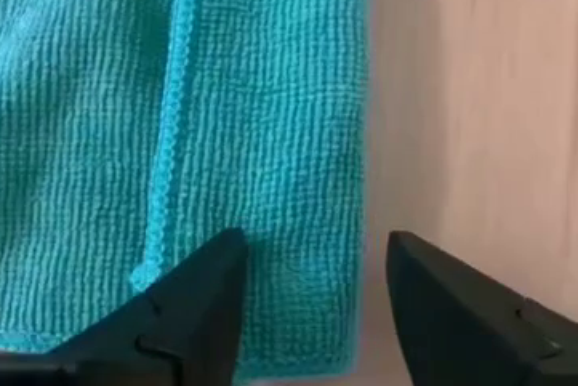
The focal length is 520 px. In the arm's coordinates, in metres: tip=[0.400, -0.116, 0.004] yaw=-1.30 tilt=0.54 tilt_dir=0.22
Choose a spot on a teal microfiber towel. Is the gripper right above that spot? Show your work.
Teal microfiber towel: at (66, 42)
Going straight down, the gripper lands at: (326, 257)
Gap right in the picture ≈ -0.058 m
Gap up in the picture ≈ 0.049 m
Picture right, in the arm's axes = (cos(yaw), sin(yaw)) = (cos(-1.30), sin(-1.30)) = (0.267, -0.964)
Picture up, in the arm's axes = (-sin(yaw), cos(yaw)) = (0.964, 0.267)
Move = gap right · picture right + gap up · picture up = -0.058 · (0.267, -0.964) + 0.049 · (0.964, 0.267) = (0.032, 0.069) m
New position = tip + move = (0.400, -0.116) + (0.032, 0.069) = (0.432, -0.047) m
Length of the move = √(0.032² + 0.069²) = 0.076 m
Lined up (within 0.02 m)? 0.076 ≥ 0.02, so no
